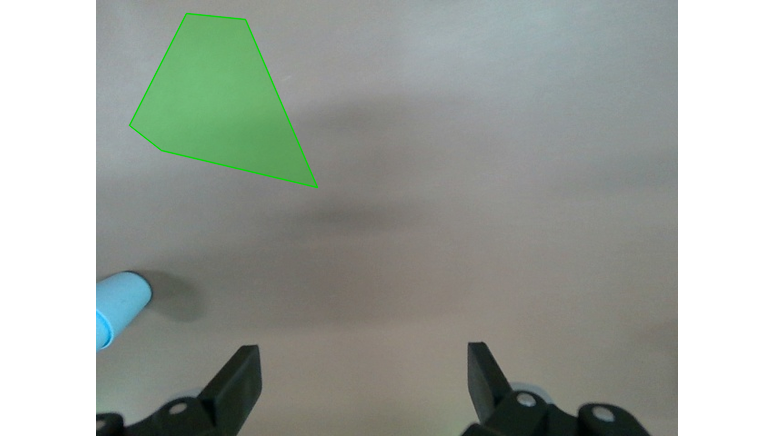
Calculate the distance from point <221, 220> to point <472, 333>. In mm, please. 364 millimetres
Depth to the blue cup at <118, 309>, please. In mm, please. 437 millimetres
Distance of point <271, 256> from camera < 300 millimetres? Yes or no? no
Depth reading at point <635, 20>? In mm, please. 324 millimetres
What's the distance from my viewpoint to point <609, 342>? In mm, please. 460 millimetres
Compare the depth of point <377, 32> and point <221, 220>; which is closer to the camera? point <377, 32>
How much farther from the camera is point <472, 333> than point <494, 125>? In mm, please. 104 millimetres
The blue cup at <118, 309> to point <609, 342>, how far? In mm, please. 633 millimetres
